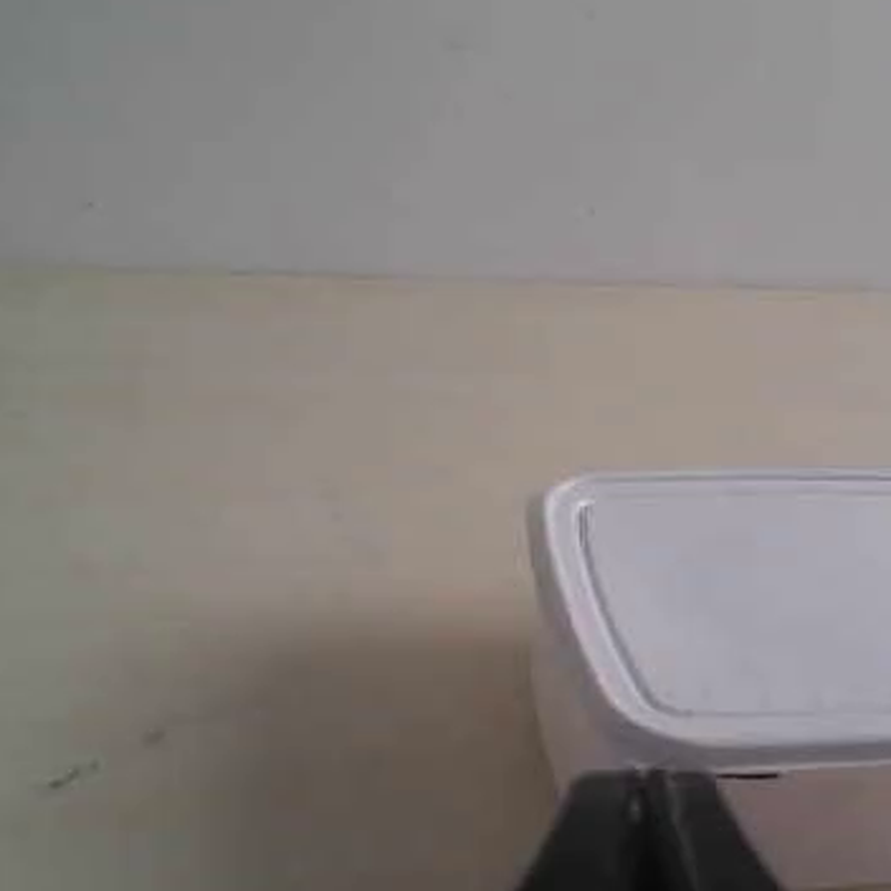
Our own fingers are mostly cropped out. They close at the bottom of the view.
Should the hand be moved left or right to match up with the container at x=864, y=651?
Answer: right
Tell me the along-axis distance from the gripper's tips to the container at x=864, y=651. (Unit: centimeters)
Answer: approximately 21.2 centimeters
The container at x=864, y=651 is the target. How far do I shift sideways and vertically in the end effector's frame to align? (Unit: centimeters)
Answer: right by 6.3 centimeters, down by 8.1 centimeters
